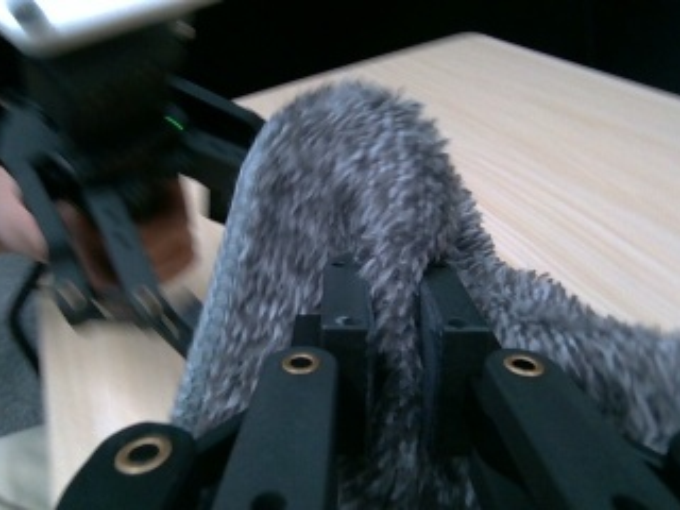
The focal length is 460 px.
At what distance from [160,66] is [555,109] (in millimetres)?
425

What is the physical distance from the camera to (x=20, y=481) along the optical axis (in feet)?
0.996

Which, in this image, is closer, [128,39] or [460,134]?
[128,39]

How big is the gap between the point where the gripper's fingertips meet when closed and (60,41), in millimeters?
118

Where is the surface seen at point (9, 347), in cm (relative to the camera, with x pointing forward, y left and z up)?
(121.8, 88.0, -24.7)

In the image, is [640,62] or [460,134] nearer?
[460,134]

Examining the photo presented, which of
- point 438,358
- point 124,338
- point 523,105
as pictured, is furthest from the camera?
point 523,105

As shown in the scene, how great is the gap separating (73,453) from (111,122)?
171 mm

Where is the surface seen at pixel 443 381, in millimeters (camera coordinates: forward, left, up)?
(73, -16, -20)

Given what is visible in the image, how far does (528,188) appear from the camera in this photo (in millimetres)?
373

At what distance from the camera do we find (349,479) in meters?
0.079

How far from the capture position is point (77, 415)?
248mm

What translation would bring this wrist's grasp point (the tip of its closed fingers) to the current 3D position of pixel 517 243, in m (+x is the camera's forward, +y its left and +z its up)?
(0.211, -0.116, 0.015)

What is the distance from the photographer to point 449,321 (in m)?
0.073

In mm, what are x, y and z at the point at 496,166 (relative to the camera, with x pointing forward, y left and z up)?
(400, -135, 76)

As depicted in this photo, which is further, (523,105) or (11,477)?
(523,105)

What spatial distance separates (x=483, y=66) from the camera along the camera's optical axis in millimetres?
576

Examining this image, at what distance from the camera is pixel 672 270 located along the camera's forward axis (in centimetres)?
29.1

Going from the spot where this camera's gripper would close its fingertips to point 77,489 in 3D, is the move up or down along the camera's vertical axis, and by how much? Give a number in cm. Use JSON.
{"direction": "down", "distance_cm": 1.9}

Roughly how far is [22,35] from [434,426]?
0.150 metres

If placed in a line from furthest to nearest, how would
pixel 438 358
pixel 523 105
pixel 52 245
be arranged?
1. pixel 523 105
2. pixel 52 245
3. pixel 438 358

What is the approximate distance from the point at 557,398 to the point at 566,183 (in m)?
0.357

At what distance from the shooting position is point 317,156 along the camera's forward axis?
0.101 metres

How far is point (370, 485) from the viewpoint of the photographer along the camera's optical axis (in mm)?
79

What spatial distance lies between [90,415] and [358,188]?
22.8 centimetres

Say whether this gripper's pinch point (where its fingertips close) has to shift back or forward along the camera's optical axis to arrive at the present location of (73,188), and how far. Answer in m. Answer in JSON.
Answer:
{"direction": "forward", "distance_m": 0.048}

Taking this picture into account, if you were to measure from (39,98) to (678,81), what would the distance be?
1.745 meters
